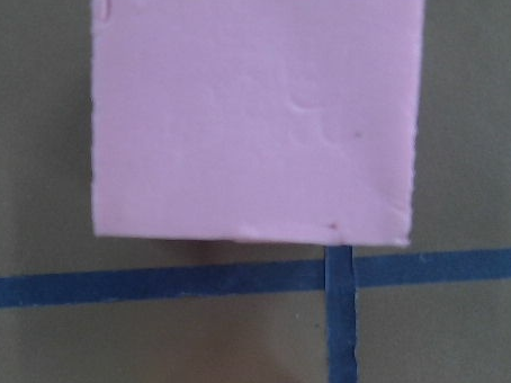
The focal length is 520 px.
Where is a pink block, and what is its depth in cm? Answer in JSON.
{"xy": [256, 112], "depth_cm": 9.9}
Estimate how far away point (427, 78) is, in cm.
15.7
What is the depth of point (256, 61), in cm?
9.8
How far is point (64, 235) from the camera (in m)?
0.159
